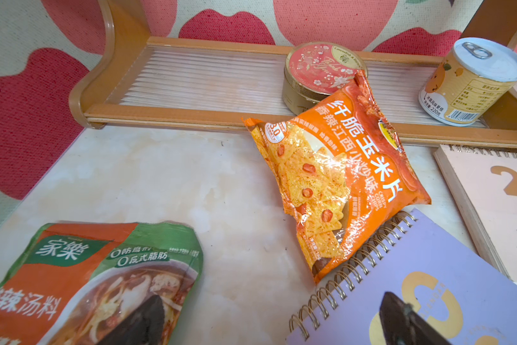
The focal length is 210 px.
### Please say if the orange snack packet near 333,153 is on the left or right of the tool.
Hmm, right.

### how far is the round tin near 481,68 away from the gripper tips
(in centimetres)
approx 30.6 centimetres

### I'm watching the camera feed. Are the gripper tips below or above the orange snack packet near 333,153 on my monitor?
In the image, the gripper tips are below the orange snack packet near 333,153.

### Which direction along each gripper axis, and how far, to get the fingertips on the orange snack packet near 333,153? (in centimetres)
Move 4.8 centimetres right, 3.4 centimetres up and 8.9 centimetres forward.

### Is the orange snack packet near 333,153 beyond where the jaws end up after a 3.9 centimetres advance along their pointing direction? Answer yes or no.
Yes.

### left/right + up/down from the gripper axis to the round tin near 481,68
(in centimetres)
To center the round tin near 481,68 on the tool axis, the gripper moves 22.5 centimetres right and 8.6 centimetres up.

